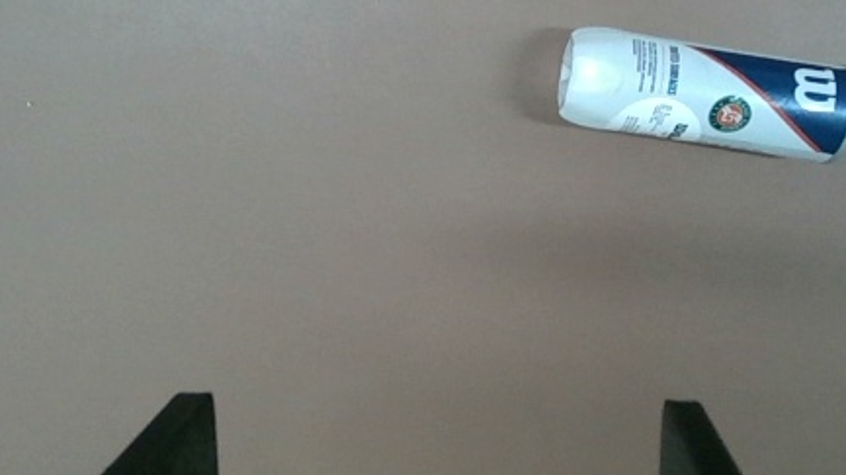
- How big is the sideways gap from the hand to the can @ <626, 81>, and which way in mm?
- 109 mm to the right
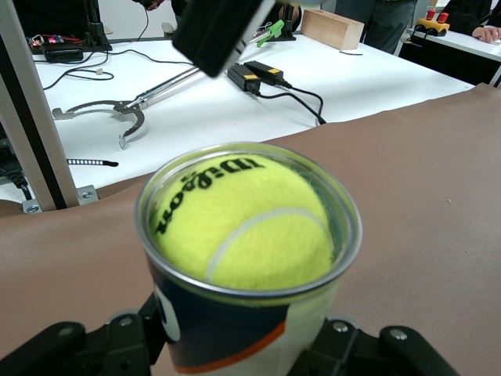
- How big is the sideways gap from the hand to the tennis ball @ <240, 223>, and which way in mm?
- 6 mm to the right
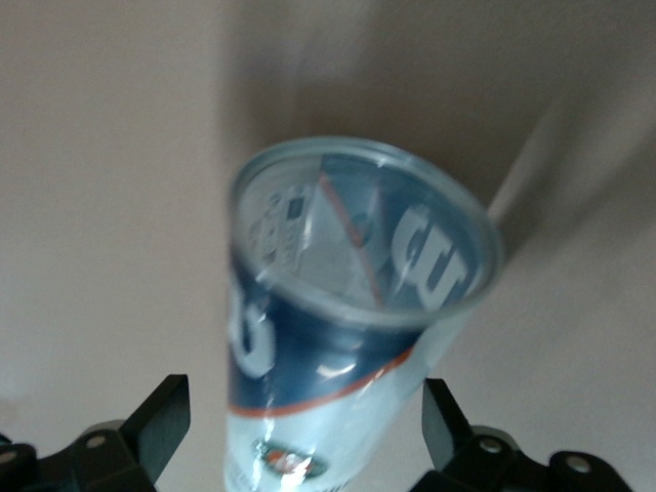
- How big is the sideways gap from the hand to the can @ <365, 255>, and which way in mm?
- 24 mm to the right
